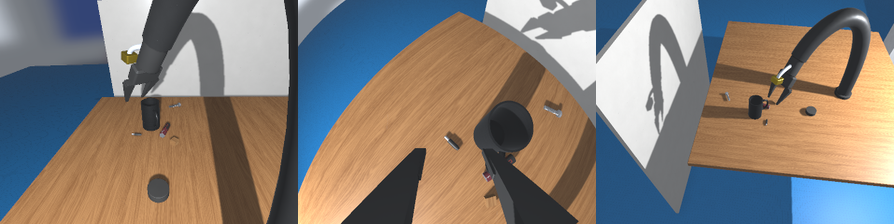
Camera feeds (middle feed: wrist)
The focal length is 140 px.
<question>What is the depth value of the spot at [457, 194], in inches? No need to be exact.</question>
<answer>9 in</answer>
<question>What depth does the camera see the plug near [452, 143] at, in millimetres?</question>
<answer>259 mm</answer>
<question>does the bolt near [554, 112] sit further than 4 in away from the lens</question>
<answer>Yes</answer>
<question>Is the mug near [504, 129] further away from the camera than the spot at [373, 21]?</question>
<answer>No</answer>
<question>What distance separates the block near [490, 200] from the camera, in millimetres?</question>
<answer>218 mm</answer>
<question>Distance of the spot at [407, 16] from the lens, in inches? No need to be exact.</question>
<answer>62 in</answer>
